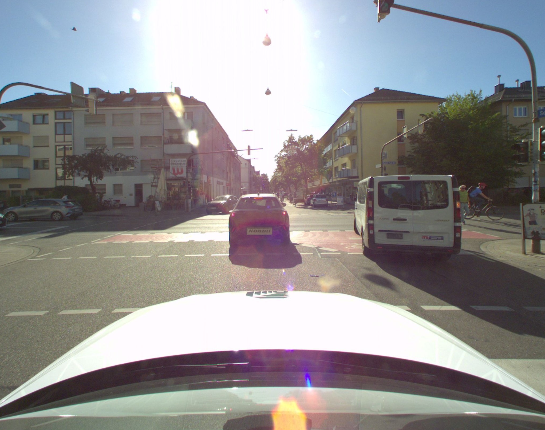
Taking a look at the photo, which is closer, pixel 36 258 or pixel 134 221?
pixel 36 258

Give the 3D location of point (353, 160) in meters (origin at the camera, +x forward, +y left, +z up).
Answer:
(33.71, -10.52, 7.09)

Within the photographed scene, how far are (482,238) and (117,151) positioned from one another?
3422 cm

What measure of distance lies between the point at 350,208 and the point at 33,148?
1483 inches

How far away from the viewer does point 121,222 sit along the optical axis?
14273 millimetres

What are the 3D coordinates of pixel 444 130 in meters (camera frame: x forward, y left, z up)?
(23.60, -15.63, 7.65)

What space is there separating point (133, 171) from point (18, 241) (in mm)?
22582

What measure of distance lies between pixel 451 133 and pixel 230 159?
38.0 metres

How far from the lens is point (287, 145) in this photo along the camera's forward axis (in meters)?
38.8

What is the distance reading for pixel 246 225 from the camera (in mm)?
7283

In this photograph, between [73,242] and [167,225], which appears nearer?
[73,242]

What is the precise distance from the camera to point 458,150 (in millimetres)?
25152

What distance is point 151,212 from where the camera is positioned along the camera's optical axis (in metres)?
23.2

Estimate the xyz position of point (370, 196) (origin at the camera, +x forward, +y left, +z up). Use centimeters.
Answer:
(575, -213, 41)

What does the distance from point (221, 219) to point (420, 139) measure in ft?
73.4

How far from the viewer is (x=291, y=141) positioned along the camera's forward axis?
1541 inches

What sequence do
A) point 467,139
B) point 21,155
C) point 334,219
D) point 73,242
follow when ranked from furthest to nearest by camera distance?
1. point 21,155
2. point 467,139
3. point 334,219
4. point 73,242

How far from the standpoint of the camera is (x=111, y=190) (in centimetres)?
3035

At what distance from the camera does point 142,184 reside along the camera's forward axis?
1208 inches

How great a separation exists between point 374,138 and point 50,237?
1207 inches

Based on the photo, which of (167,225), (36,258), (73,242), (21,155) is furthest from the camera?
(21,155)

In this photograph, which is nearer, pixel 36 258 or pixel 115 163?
pixel 36 258

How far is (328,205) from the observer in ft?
105
